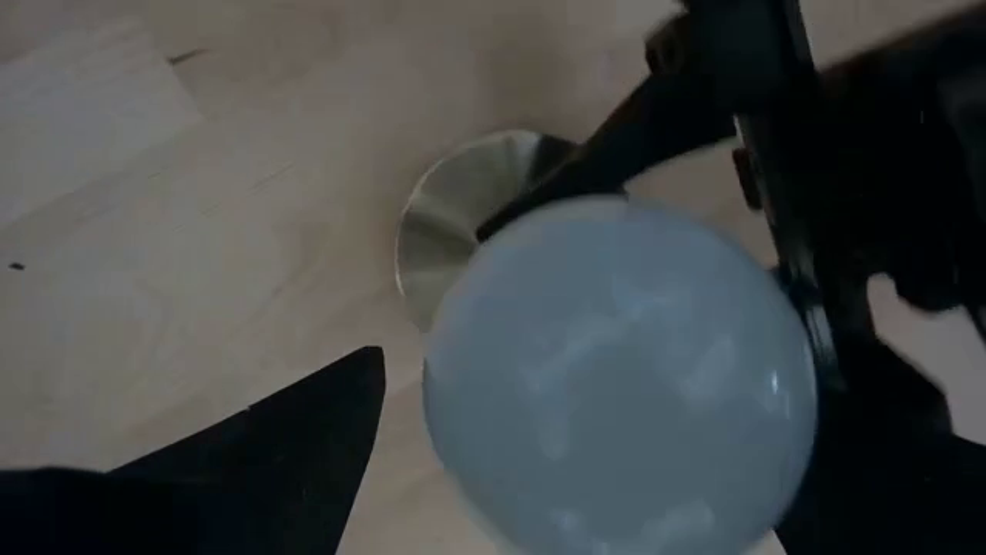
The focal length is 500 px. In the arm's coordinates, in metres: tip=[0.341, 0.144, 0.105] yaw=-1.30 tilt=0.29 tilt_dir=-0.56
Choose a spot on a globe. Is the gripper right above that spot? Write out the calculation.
Globe: at (618, 384)
Spot straight below the gripper: (547, 365)
Offset right in the picture ≈ -0.002 m
Offset up in the picture ≈ 0.010 m, after correcting for the viewing angle (in raw pixels, the point is below the landing spot)
Picture right, in the arm's axes = (cos(yaw), sin(yaw)) = (cos(-1.30), sin(-1.30)) = (0.267, -0.964)
Picture up, in the arm's axes = (-sin(yaw), cos(yaw)) = (0.964, 0.267)
Move = offset right × picture right + offset up × picture up = -0.002 × (0.267, -0.964) + 0.010 × (0.964, 0.267) = (0.009, 0.005) m
Target = tip + move = (0.341, 0.144) + (0.009, 0.005) = (0.350, 0.149) m
Length of the move = √(0.009² + 0.005²) = 0.010 m
Lined up (within 0.02 m)? 0.010 < 0.02, so yes
